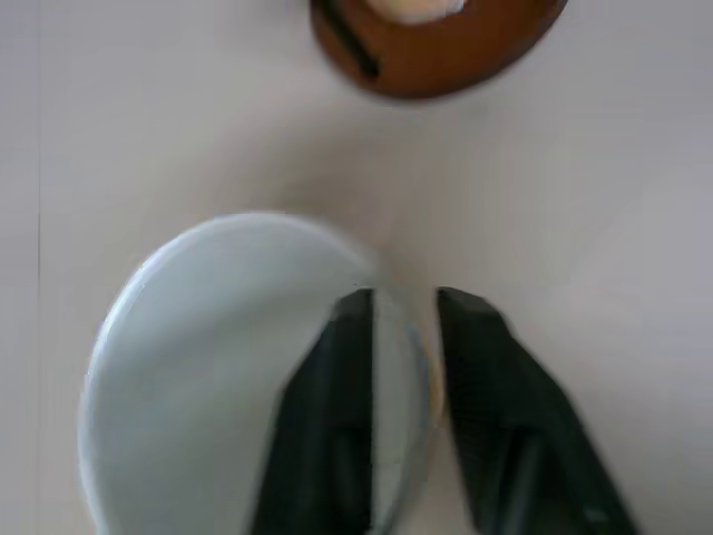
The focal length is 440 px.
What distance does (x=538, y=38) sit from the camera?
0.492ft

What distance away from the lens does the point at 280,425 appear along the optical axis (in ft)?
0.210

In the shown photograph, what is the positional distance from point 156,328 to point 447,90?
127 mm

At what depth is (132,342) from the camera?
0.114 m

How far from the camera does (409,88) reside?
6.48 inches

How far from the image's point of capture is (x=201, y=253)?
0.114m

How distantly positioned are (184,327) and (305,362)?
0.056 metres

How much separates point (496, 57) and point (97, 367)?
158 mm

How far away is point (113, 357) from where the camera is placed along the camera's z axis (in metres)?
0.113

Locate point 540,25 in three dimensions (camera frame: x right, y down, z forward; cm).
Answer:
(6.2, -8.3, 14.7)

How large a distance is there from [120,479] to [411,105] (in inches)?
6.03

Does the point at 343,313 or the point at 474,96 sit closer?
the point at 343,313

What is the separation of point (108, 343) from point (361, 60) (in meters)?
0.126

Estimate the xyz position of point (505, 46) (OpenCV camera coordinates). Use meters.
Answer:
(0.051, -0.078, 0.151)

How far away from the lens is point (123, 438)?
106 mm

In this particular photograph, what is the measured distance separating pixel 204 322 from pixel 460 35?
133mm

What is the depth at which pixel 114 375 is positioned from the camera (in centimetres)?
11.1

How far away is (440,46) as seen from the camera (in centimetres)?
16.0

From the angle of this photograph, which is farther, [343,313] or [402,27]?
[402,27]

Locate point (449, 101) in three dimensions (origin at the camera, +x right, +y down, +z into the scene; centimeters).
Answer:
(3.5, -6.3, 16.5)
